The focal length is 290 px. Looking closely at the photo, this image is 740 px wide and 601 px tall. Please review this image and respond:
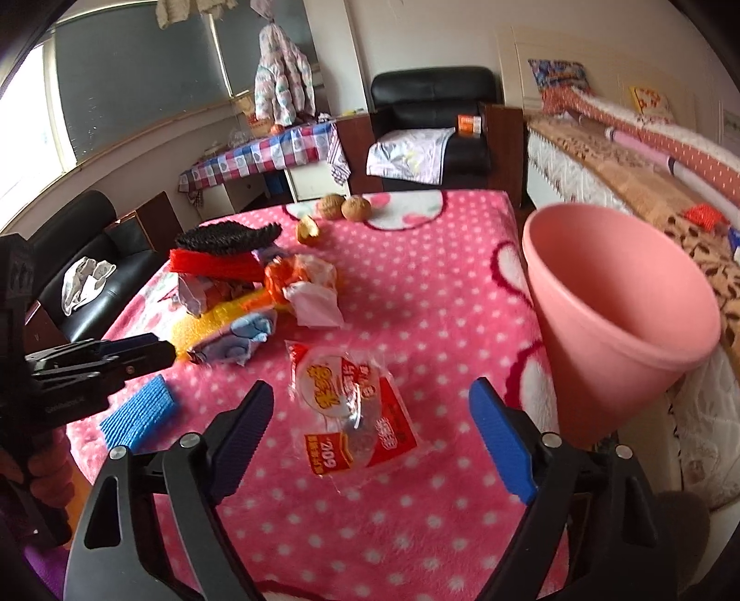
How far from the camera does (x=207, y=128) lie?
171.1 centimetres

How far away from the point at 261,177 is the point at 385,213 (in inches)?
82.05

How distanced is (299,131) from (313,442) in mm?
1579

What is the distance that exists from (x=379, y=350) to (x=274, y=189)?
2285 millimetres

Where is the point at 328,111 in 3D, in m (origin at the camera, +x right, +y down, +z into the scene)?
(-0.308, -1.402, 1.708)

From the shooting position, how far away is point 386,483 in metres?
0.127

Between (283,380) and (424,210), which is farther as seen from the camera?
(424,210)

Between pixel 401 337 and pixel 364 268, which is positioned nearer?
pixel 401 337

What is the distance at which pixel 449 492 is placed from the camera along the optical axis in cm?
11.7

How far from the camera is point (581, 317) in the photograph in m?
0.142

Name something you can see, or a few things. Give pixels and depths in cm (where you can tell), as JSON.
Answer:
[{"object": "pink bin", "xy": [615, 314], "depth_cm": 27.7}, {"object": "clear snack wrapper", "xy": [352, 407]}, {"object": "pink dotted blanket", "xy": [416, 286], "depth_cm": 24.1}]

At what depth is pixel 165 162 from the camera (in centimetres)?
145.1

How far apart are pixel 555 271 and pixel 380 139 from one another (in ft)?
4.261

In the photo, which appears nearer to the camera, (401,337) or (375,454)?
(375,454)

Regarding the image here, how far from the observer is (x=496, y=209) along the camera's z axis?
12.17 inches

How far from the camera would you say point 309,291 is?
0.616 feet

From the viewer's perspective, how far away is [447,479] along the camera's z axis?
0.401 feet

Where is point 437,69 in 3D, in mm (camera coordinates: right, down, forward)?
(423, -1493, 1311)
